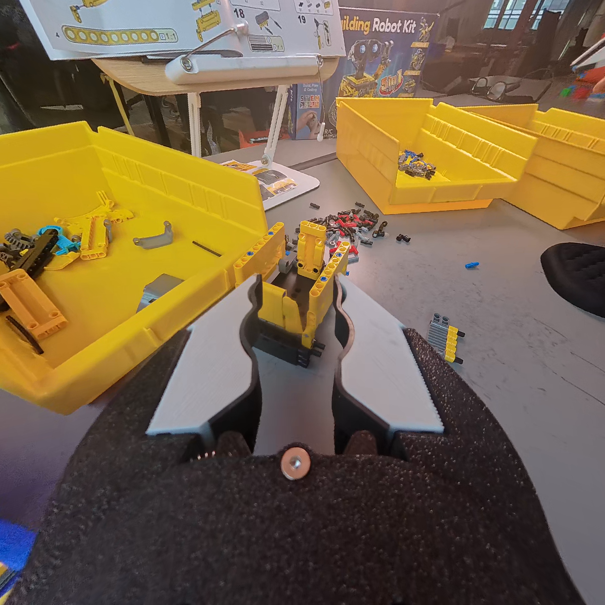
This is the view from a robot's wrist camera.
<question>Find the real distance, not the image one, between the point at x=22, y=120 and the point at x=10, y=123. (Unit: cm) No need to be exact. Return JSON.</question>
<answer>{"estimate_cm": 10}</answer>
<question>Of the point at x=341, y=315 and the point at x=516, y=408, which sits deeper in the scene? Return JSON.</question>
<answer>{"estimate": "point at x=516, y=408"}</answer>
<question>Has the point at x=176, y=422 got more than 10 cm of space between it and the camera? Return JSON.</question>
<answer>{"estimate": false}</answer>
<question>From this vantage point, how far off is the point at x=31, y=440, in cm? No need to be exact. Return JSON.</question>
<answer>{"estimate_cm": 17}</answer>
